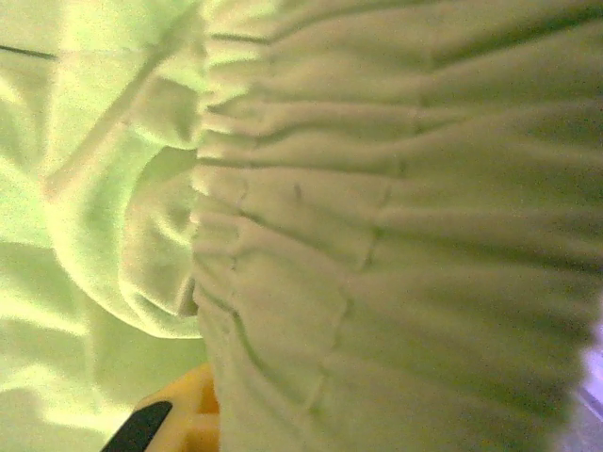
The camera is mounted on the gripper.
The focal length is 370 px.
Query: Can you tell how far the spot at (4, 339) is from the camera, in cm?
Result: About 17.3 centimetres
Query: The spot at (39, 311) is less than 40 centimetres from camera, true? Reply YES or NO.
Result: YES
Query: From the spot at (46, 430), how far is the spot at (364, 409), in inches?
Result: About 7.9 inches
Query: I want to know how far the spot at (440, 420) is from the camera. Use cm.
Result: About 5.7 centimetres
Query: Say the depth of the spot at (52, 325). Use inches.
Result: About 6.8 inches
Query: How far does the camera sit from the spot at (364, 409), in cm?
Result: About 6.0 centimetres
